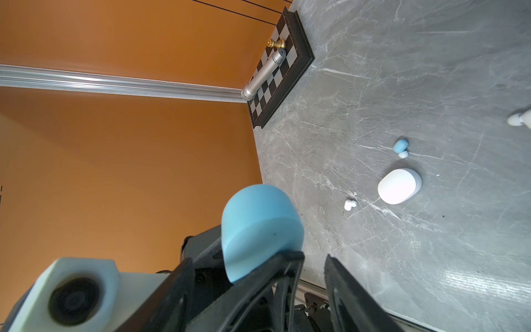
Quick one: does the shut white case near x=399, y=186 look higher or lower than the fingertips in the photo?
higher
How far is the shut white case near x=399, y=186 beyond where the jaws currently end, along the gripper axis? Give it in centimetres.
17.6 centimetres
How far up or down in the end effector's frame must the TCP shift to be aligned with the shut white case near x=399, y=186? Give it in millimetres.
down: 69 millimetres
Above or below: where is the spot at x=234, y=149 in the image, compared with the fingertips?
above
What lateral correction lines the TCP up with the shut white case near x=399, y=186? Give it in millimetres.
right: 210 millimetres
